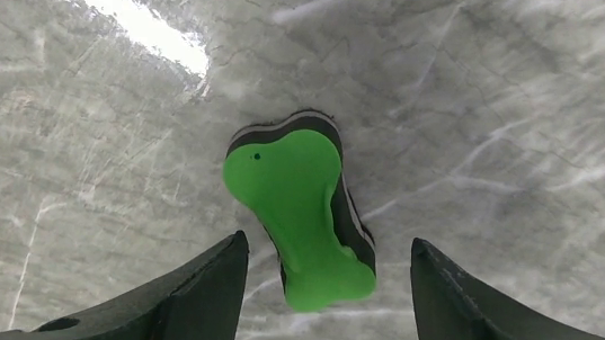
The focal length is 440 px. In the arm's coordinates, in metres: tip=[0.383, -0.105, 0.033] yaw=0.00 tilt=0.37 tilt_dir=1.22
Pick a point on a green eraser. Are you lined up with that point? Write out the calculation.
Green eraser: at (302, 213)
Spot straight below the gripper: (327, 244)
Gap right in the picture ~ -0.008 m
Gap up in the picture ~ 0.013 m
Picture right, in the arm's axes = (cos(yaw), sin(yaw)) = (cos(0.00), sin(0.00)) = (1.000, 0.000)
Picture up, in the arm's axes = (-sin(yaw), cos(yaw)) = (0.000, 1.000)
Move = gap right * picture right + gap up * picture up = -0.008 * (1.000, 0.000) + 0.013 * (0.000, 1.000) = (-0.008, 0.013) m
New position = tip + move = (0.383, -0.105) + (-0.008, 0.013) = (0.375, -0.092) m
Length of the move = sqrt((-0.008)**2 + 0.013**2) = 0.015 m
Lined up (within 0.02 m)? 0.015 < 0.02, so yes
